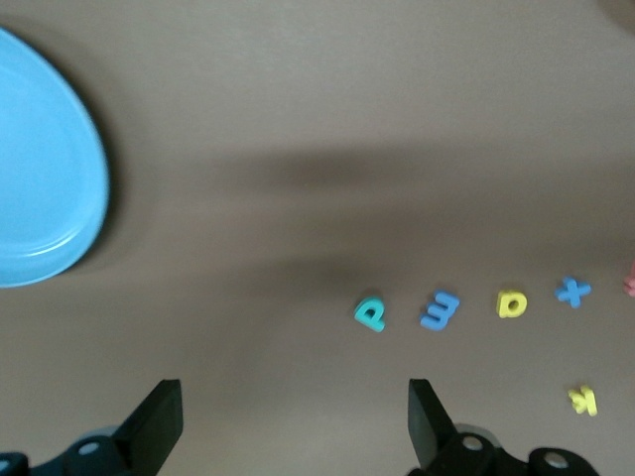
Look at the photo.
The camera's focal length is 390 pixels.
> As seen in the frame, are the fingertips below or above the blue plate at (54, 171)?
below
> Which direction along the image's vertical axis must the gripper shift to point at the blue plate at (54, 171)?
up
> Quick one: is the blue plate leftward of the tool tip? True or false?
true
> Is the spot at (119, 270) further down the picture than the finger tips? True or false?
false
